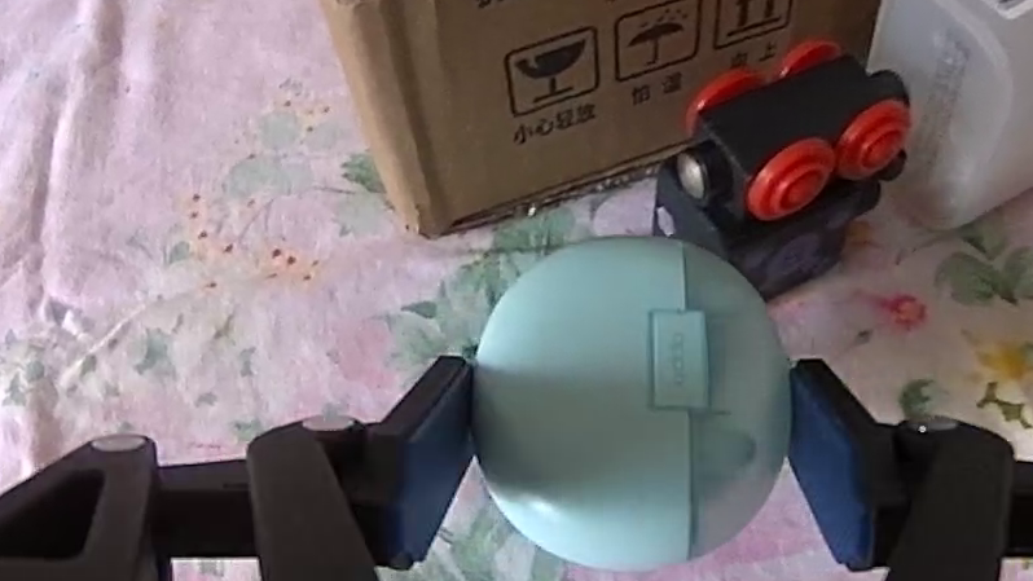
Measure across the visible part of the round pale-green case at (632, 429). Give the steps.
Real size ≈ 5.0 cm
Edge pixels: (632, 237), (632, 571)
Apparent size = 571 - 237 = 334 px
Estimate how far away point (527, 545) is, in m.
0.175
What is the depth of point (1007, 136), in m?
0.195
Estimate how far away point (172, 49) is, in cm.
26.5
